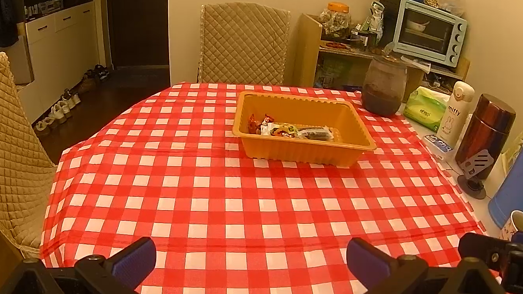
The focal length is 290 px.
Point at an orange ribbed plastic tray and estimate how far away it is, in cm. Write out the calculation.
Location: (301, 152)
Opposite edges: (233, 121), (370, 136)
Span in the image = sqrt((370 - 233)^2 + (136 - 121)^2) = 138 px
Real span: about 27.1 cm
Distance = focal length * real span / span in the image = 290 * 27.1 / 138 = 56.9 cm
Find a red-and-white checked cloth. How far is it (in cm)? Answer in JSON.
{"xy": [220, 203], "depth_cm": 46.7}
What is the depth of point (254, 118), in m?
0.683
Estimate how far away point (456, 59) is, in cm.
123.8
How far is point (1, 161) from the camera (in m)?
0.709
